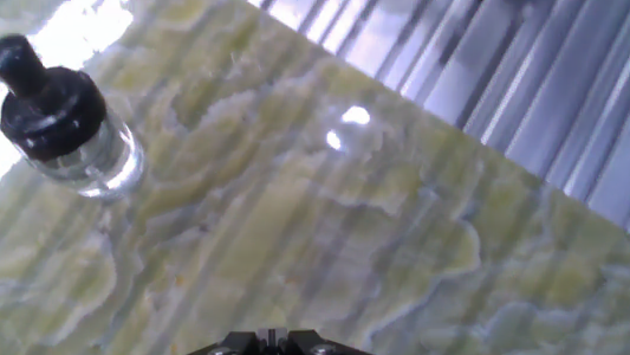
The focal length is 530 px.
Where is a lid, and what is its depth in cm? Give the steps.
Position in the image: (54, 104)
Edges: (3, 132), (63, 67)
Apparent size = sqrt((63 - 3)^2 + (132 - 67)^2) = 88 px
Actual size ≈ 5.1 cm
Depth = focal length * actual size / apparent size = 530 * 5.1 / 88 = 30.7 cm
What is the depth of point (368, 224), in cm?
44.3
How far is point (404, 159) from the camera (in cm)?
45.3
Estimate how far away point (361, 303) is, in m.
0.43
